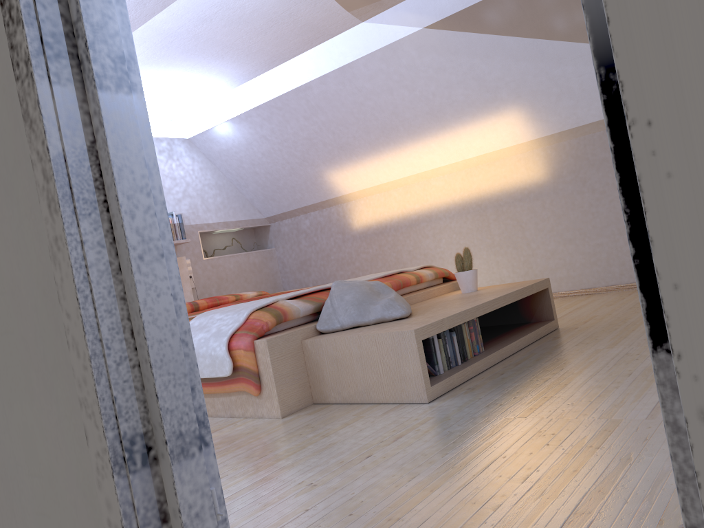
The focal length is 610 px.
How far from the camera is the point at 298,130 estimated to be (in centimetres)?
571

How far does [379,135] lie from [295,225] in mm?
1773

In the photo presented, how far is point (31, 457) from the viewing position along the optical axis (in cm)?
164

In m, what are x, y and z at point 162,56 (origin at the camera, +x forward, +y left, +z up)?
(4.50, 1.40, 1.53)

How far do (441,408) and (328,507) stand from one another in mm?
859

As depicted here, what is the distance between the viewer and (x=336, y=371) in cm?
276

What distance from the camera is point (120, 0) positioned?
1147 mm

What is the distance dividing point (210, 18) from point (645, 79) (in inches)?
159

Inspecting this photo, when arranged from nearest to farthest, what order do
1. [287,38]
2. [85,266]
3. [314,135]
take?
1. [85,266]
2. [287,38]
3. [314,135]

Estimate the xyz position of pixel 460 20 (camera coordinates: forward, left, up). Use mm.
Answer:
(4334, -775, 1728)

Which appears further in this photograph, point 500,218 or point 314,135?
point 314,135

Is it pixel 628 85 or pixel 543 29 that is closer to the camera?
pixel 628 85

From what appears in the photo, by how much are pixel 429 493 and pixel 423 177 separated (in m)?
4.35

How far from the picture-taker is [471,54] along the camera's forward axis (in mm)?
4514

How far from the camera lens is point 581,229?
4.85 m

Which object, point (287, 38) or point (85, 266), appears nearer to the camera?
point (85, 266)

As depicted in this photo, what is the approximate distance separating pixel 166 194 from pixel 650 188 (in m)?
5.94

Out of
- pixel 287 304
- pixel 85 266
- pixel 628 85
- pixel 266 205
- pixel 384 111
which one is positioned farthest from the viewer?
pixel 266 205

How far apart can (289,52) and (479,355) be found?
10.2ft

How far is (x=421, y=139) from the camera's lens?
5.31m

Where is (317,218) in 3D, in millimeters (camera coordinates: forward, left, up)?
(6562, 366, 485)

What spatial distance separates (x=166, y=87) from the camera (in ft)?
17.0

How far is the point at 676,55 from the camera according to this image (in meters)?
0.44
